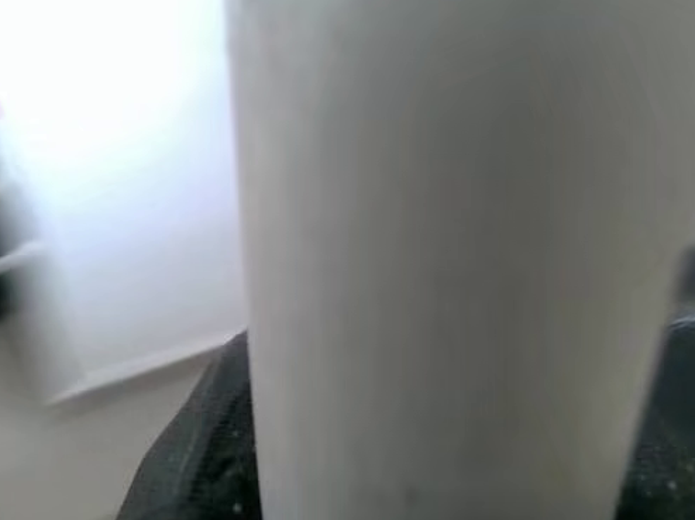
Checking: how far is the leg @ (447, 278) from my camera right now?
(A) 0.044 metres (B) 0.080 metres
(A) 0.044 metres
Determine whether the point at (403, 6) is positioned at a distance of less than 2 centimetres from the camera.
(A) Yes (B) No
(B) No
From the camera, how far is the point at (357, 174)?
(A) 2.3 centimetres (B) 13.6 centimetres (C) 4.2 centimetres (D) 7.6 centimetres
(C) 4.2 centimetres
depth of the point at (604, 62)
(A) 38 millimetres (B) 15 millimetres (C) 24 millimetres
(A) 38 millimetres
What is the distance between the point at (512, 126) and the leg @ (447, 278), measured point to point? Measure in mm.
12 millimetres
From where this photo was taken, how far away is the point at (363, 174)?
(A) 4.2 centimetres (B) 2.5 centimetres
(A) 4.2 centimetres
